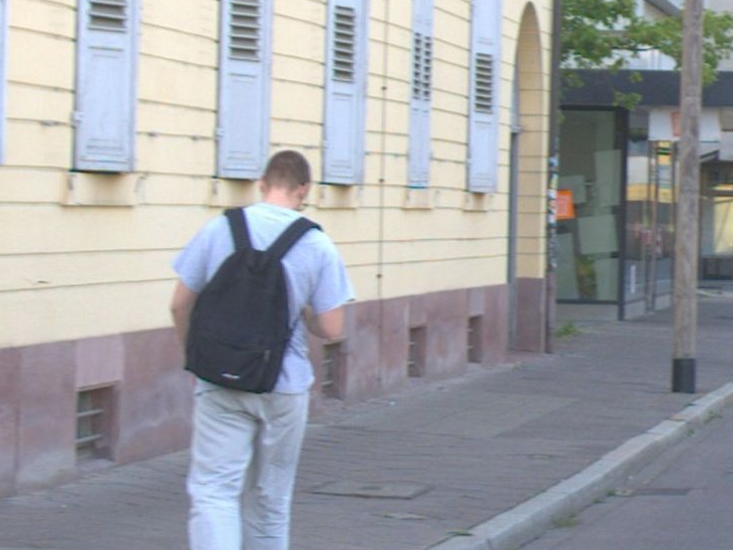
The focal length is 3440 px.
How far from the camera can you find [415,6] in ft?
90.9

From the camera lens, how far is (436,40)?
28748 mm

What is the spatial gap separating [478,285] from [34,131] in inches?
566

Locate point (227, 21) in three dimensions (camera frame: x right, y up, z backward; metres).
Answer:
(-0.86, 1.55, -21.32)

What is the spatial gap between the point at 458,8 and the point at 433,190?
2.02 meters

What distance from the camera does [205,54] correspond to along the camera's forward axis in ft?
67.8

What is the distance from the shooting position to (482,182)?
31.6 metres

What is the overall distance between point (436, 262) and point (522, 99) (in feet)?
13.0

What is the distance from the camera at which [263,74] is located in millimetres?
21903

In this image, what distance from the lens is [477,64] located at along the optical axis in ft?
102

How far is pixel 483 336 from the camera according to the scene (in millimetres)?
31757

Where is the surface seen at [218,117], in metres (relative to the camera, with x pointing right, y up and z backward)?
(-0.90, 0.95, -21.05)

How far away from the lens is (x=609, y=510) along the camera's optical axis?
1862cm

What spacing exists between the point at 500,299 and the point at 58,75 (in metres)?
15.3

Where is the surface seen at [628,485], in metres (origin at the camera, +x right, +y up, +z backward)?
(1.57, -1.25, -20.53)

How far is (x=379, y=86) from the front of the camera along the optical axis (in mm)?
25595
